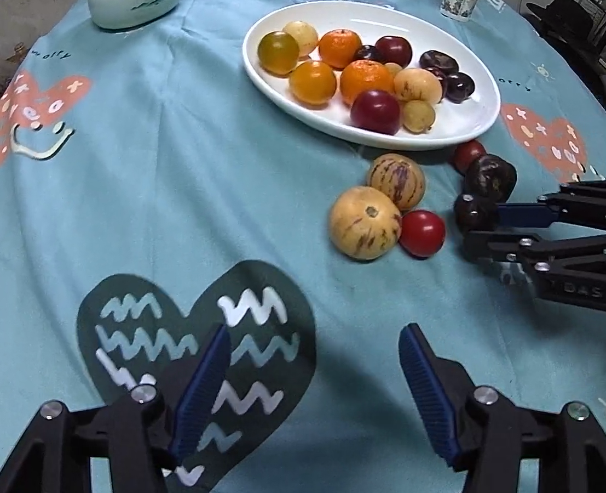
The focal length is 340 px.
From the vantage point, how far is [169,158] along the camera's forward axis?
23.1 centimetres

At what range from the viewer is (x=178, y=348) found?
0.573 feet

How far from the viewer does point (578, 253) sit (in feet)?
0.43

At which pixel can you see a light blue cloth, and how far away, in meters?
(149, 167), 0.226 meters

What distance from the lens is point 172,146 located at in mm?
236

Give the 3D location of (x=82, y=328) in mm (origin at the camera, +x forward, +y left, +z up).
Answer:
(168, 134, -50)

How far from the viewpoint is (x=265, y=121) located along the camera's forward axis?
0.26m

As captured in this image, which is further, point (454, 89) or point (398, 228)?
point (454, 89)

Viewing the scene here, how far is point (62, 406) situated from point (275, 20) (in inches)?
14.47

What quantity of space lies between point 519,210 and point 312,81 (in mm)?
181

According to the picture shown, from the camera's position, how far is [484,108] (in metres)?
0.27

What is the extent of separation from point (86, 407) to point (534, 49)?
73.0 centimetres

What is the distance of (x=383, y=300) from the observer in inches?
7.90

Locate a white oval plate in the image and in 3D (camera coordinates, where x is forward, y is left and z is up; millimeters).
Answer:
(472, 57), at (298, -187, 210)

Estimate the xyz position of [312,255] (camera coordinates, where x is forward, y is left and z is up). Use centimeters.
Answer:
(21.0, -0.6, -0.5)

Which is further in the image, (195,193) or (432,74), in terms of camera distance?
(432,74)

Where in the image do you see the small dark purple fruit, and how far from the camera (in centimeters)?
(473,211), 20.0 centimeters

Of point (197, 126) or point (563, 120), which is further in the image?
point (563, 120)

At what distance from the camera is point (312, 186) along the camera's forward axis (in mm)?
236

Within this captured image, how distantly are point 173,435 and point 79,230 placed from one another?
0.19m
